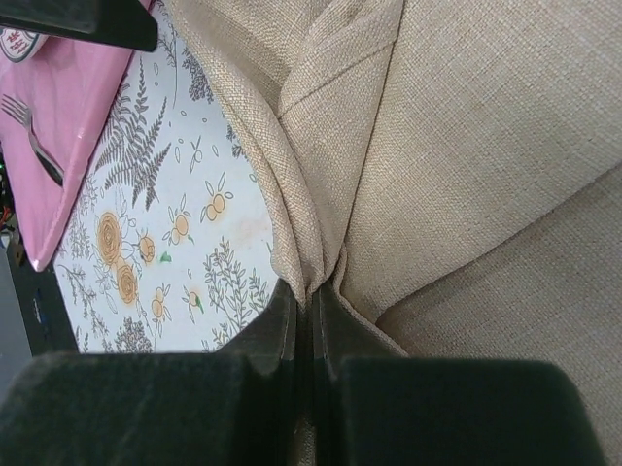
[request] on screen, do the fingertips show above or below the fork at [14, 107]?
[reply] Below
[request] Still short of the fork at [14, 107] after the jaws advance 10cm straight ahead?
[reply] Yes
